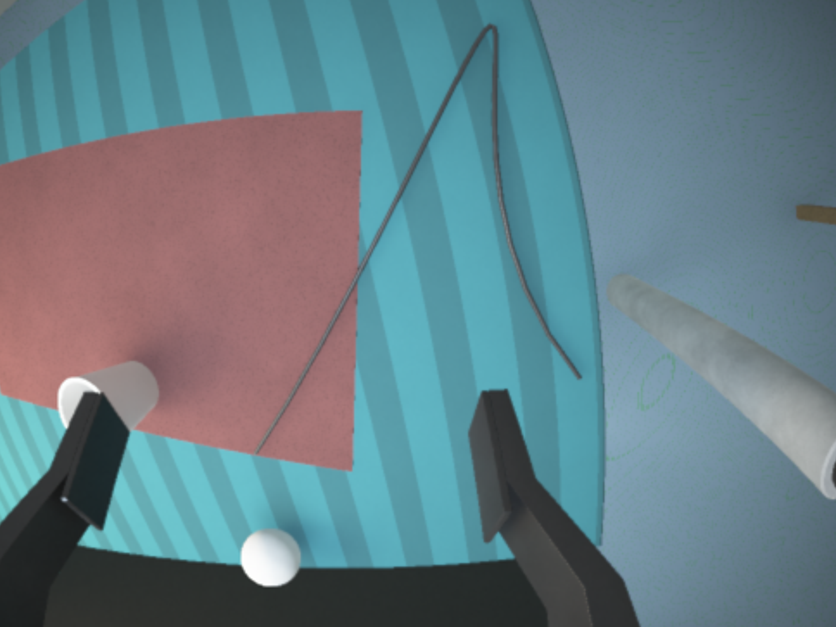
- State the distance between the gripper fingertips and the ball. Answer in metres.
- approximately 0.306 m
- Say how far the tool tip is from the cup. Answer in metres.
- approximately 0.287 m
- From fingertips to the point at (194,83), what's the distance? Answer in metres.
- approximately 0.316 m
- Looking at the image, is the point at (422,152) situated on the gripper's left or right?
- right
